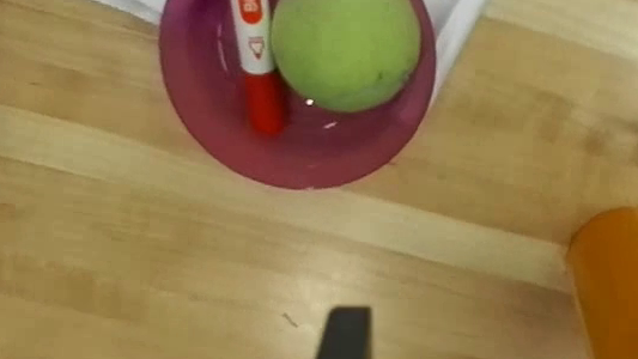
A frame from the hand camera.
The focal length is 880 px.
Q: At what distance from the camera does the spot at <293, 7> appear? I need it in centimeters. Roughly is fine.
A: 38 cm.
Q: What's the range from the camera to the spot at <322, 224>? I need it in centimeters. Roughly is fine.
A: 46 cm.
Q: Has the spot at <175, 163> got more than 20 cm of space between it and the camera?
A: Yes.
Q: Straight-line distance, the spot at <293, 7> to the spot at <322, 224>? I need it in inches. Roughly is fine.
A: 5 in.
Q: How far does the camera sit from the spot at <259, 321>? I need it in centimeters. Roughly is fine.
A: 48 cm.
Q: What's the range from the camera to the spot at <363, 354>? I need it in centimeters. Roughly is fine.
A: 14 cm.
